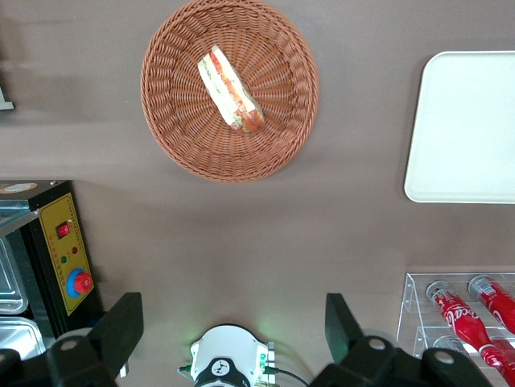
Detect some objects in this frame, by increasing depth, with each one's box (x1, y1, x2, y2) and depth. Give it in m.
- wrapped sandwich: [198, 46, 265, 134], 0.453 m
- brown wicker basket: [141, 0, 319, 183], 0.528 m
- red soda bottle: [426, 281, 515, 387], 0.545 m
- black yellow machine: [0, 181, 103, 358], 0.562 m
- white tray: [405, 51, 515, 203], 0.570 m
- red soda bottle: [468, 275, 515, 334], 0.617 m
- clear acrylic box: [397, 273, 515, 387], 0.706 m

